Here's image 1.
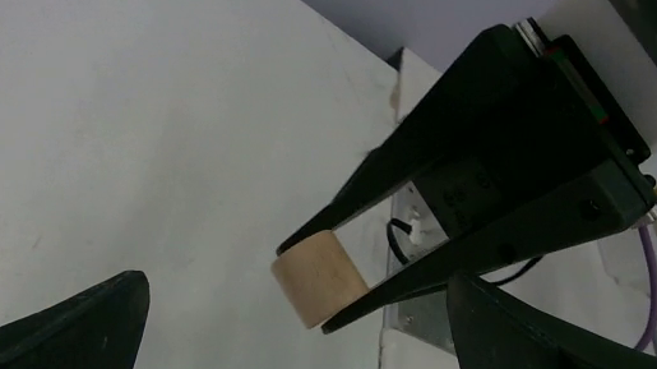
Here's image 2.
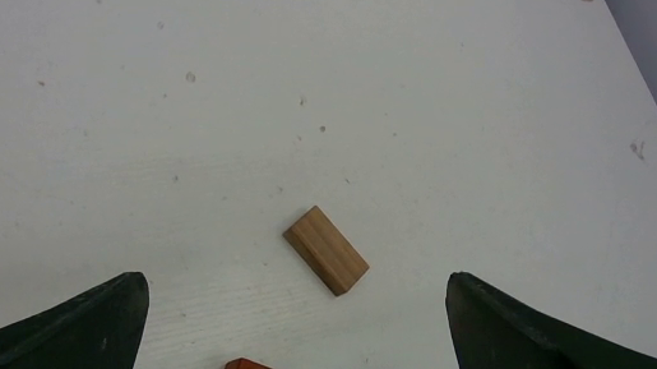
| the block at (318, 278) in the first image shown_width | 3 cm |
